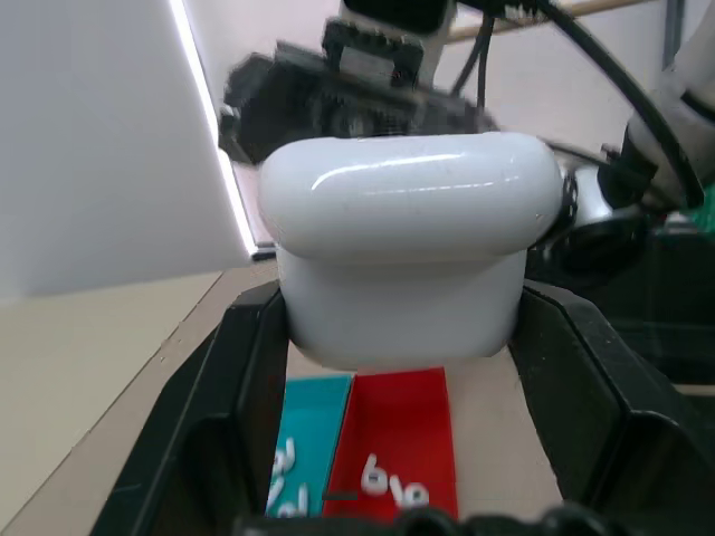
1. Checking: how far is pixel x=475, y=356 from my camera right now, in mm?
That's 92 millimetres.
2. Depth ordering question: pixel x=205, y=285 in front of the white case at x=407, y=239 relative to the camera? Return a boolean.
false
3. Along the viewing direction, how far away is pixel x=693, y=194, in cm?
It's roughly 25.4 centimetres from the lens.
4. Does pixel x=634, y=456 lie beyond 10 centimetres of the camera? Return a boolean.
false
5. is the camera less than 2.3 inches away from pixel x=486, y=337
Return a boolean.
false
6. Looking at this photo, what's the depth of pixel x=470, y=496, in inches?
Looks like 9.7 inches.
